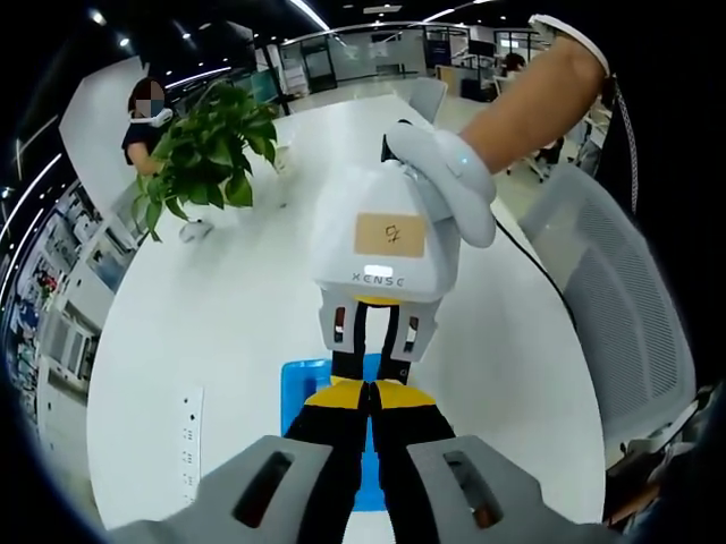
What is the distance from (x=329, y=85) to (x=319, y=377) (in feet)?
21.981

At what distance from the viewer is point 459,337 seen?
0.285 metres

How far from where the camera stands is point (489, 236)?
8.7cm

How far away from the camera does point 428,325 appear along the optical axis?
0.515ft

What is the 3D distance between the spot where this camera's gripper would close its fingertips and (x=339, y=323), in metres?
0.060

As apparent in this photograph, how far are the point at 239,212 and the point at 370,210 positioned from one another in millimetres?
597

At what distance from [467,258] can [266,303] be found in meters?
0.334

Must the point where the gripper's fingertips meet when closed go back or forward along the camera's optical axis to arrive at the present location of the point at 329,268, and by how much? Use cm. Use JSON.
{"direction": "back", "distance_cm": 2.4}

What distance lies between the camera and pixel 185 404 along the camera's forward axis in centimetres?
25.8

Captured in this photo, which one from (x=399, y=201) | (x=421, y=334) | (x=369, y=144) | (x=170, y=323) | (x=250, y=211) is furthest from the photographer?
(x=369, y=144)

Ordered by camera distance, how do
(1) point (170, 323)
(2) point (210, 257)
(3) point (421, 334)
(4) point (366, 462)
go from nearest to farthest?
1. (3) point (421, 334)
2. (4) point (366, 462)
3. (1) point (170, 323)
4. (2) point (210, 257)

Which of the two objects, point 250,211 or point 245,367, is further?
point 250,211

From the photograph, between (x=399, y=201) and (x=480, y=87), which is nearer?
(x=399, y=201)

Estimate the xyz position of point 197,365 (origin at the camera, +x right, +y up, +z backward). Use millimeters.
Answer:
(-283, -155, -303)

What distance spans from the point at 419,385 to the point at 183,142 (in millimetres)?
575

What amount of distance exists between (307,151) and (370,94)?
13.099 ft

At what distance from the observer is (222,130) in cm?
30.9

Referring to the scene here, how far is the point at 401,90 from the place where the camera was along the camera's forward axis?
3.621 m

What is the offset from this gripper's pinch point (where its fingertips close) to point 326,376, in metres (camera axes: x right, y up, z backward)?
(-0.055, -0.069, -0.155)

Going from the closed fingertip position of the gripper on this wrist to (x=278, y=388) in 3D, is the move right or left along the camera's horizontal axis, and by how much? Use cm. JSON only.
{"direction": "left", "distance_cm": 12.2}

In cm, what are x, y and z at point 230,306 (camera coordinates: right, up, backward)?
(-24.2, -6.0, -37.0)

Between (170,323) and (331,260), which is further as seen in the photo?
(170,323)

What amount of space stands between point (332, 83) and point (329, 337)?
669.2 cm

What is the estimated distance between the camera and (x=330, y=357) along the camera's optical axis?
296 millimetres

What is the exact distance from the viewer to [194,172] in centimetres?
34.0

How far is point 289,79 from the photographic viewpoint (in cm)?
434.7

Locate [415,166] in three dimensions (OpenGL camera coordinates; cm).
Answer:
(1.9, 4.3, -8.9)
